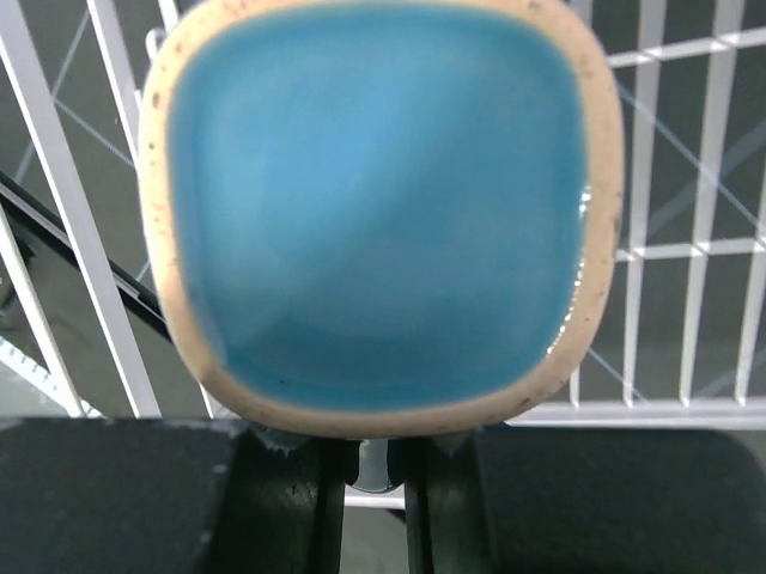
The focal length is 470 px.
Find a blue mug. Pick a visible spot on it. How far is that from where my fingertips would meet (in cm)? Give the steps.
Where the fingertips would meet: at (375, 343), depth ≈ 14.9 cm
Blue mug: at (381, 179), depth ≈ 6.5 cm
Forward = object depth - fingertip depth = 6.5 - 14.9 = -8.4 cm
Right of the fingertips ≈ 0.2 cm
Down from the fingertips ≈ -3.3 cm
Straight-line distance = sqrt(forward^2 + right^2 + down^2) = sqrt((-8.4)^2 + 0.2^2 + (-3.3)^2) = 9.0 cm
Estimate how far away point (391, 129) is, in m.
0.064
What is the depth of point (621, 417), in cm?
23.9
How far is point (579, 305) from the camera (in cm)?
6.7
